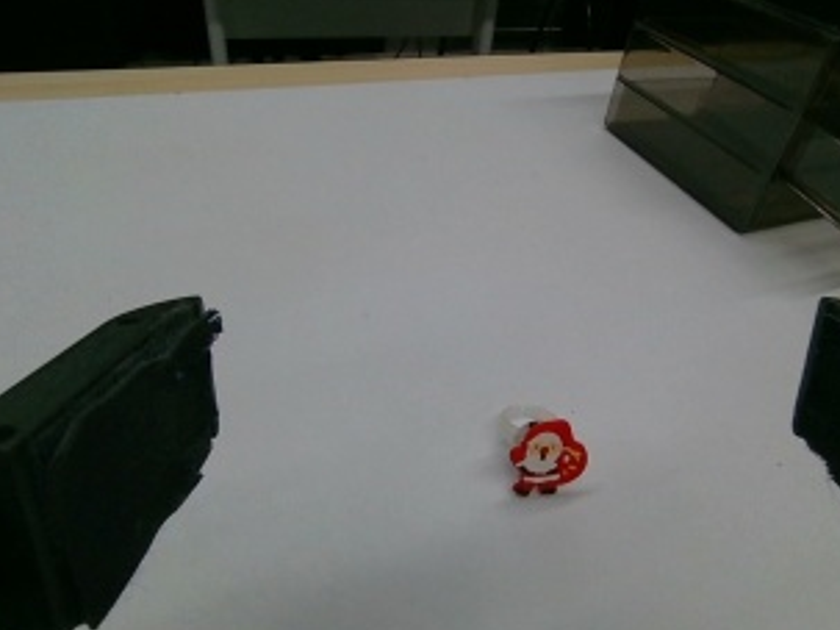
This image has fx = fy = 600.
Q1. Tell me if the small red Santa charm located at (550,456) would slide into a 5 cm opening without touching the sides.
1: Yes
2: No
A1. 1

